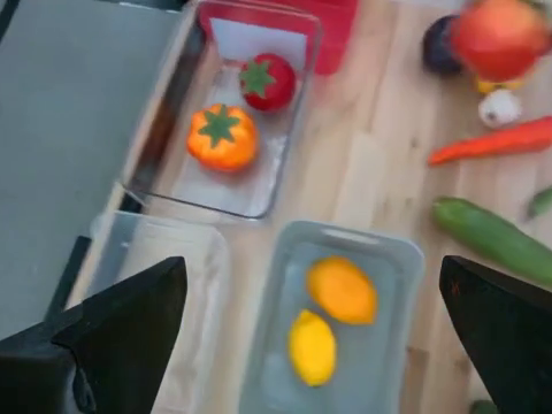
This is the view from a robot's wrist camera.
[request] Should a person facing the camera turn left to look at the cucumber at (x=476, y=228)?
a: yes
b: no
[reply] a: yes
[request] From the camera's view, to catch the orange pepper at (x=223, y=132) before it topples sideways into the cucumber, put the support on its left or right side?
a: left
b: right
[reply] b: right
